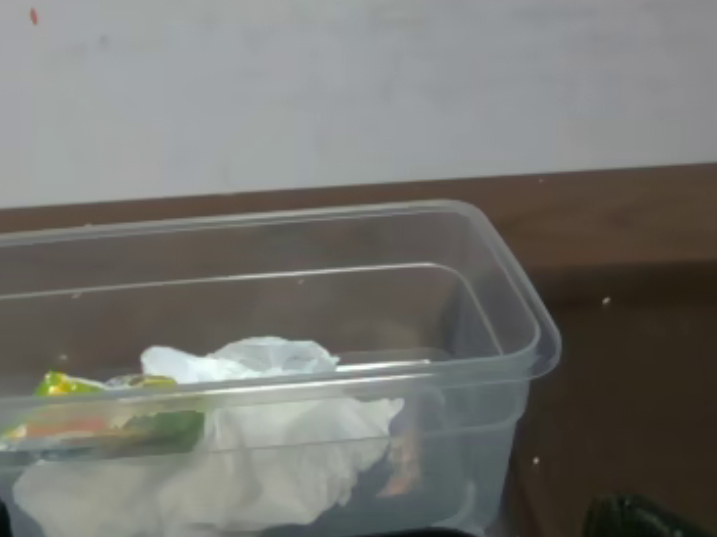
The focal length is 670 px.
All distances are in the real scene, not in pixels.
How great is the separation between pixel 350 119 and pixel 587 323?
0.941 feet

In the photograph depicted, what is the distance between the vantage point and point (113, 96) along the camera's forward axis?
570mm

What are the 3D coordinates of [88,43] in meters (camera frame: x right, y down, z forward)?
(-0.228, -0.189, 0.546)

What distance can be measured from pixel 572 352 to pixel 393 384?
199mm

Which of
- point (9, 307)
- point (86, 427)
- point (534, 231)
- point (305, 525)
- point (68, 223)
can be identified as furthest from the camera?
point (68, 223)

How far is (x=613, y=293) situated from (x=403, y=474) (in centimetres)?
24.4

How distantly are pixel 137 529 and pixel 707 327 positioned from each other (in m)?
0.344

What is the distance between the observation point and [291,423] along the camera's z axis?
0.800ft

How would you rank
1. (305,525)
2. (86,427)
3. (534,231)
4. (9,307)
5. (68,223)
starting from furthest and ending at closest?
(68,223) → (534,231) → (9,307) → (305,525) → (86,427)

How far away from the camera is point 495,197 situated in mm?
592

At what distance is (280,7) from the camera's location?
1.802ft

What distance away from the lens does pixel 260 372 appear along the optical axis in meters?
0.348

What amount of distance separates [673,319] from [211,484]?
0.304 m

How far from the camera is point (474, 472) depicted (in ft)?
0.886

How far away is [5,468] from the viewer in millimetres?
236

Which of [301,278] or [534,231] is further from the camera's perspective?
[534,231]

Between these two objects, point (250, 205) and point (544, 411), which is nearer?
point (544, 411)

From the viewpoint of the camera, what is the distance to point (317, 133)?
604 mm

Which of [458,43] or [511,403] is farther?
[458,43]

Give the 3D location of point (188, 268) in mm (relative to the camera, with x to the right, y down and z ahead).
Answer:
(-89, 0, 340)

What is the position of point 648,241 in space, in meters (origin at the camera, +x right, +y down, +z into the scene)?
(0.214, -0.019, 0.513)

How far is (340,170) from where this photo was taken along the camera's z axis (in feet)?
2.046
